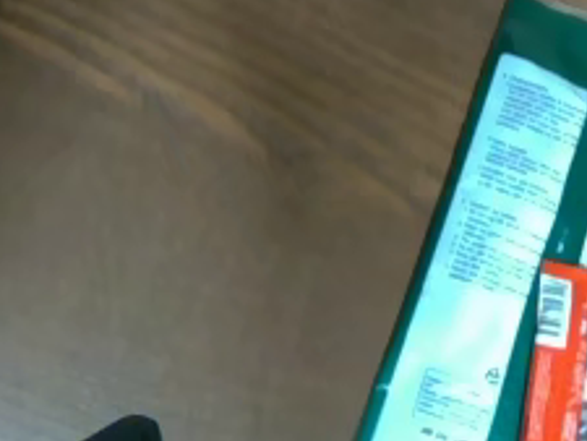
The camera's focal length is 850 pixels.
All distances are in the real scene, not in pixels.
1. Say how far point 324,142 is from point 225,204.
Roughly 53 millimeters in a straight line.
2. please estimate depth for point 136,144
Roughly 391 millimeters from the viewpoint.
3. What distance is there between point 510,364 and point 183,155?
About 174 millimeters apart.
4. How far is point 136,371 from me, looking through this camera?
380 millimeters.
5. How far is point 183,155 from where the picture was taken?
It's about 394 millimeters away.
